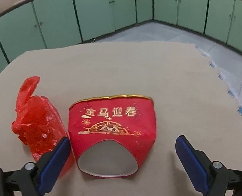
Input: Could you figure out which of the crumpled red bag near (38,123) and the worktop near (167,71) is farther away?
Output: The worktop.
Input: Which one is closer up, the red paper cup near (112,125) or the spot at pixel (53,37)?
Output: The red paper cup near (112,125).
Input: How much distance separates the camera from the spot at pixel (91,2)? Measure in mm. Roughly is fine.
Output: 1258 mm.
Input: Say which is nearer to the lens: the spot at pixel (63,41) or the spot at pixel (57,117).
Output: The spot at pixel (57,117).
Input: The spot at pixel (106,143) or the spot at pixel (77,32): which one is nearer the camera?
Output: The spot at pixel (106,143).
